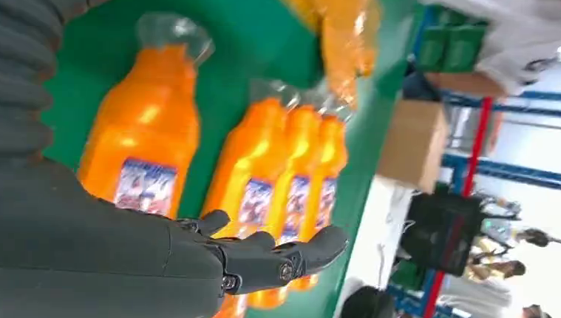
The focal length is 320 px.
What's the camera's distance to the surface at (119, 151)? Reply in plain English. 252 millimeters.
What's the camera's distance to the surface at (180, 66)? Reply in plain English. 284 millimeters.
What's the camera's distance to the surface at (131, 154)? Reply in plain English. 256 millimeters.
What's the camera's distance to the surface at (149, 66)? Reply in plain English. 270 millimeters.
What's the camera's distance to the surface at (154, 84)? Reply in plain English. 265 millimeters.
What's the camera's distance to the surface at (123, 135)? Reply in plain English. 252 millimeters.
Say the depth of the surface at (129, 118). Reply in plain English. The surface at (129, 118) sits about 253 millimeters away.
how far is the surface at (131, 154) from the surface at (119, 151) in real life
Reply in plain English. About 9 millimeters, straight-line.
